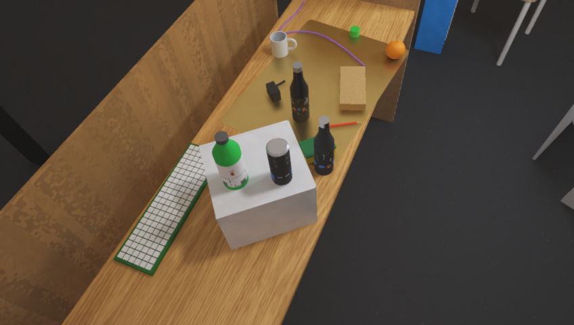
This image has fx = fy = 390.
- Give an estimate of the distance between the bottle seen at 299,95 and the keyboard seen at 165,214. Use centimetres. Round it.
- 55 centimetres
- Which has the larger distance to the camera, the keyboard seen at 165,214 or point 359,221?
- point 359,221
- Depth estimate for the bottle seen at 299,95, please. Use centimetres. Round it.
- 124 centimetres
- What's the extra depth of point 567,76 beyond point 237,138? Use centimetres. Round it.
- 124 centimetres
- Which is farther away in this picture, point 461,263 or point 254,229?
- point 461,263
